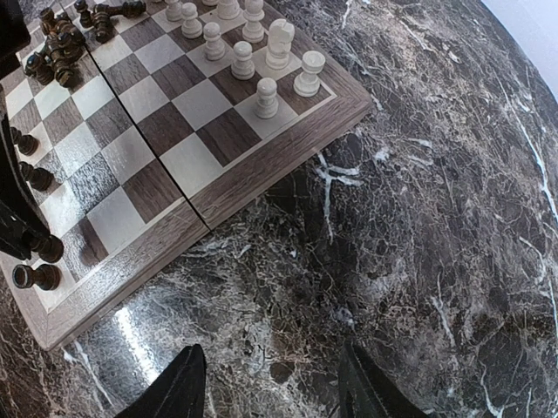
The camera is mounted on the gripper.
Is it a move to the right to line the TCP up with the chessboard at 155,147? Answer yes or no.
no
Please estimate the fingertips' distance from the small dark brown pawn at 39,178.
Around 0.179 metres, I'd say.
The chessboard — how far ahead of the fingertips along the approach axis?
0.111 metres or so.
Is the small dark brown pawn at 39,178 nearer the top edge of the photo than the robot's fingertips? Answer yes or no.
Yes.
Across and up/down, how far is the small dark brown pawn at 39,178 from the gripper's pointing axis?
The gripper should go 0.152 metres left and 0.039 metres up.
